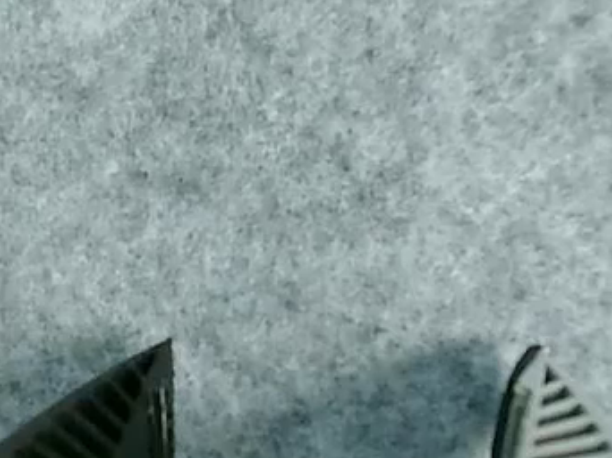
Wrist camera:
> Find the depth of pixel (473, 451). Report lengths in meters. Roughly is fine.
0.13 m
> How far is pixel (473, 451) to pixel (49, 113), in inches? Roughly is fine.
3 in
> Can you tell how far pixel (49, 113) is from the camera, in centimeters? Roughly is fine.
13 cm
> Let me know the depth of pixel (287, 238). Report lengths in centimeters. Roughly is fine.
13 cm
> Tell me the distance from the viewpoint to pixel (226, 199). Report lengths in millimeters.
131 mm
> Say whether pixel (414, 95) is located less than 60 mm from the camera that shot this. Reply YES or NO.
NO
